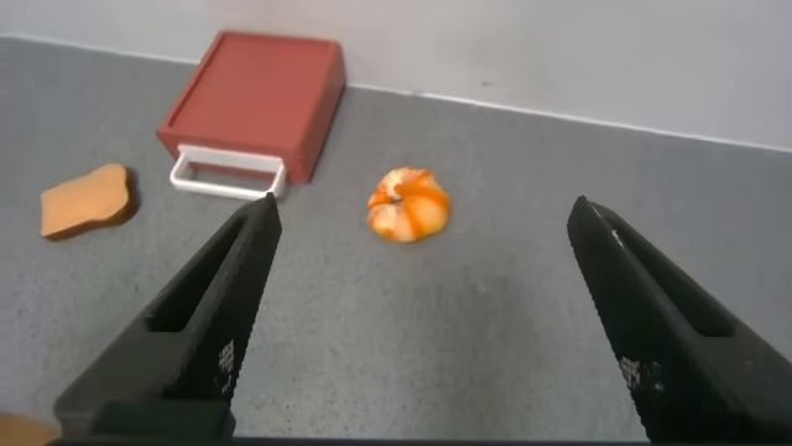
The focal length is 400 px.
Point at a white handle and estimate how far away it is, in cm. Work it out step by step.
Position in the image: (193, 154)
Edges: (225, 196), (231, 151)
Size in the image = sqrt((231 - 225)**2 + (196 - 151)**2) = 45 px
Real size ~ 6.1 cm
Depth = focal length * real size / size in the image = 400 * 6.1 / 45 = 54.2 cm
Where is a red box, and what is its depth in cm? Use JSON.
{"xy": [256, 103], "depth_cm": 54.5}
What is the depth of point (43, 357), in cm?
45.9
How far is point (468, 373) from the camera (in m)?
0.435
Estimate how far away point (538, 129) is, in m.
0.602
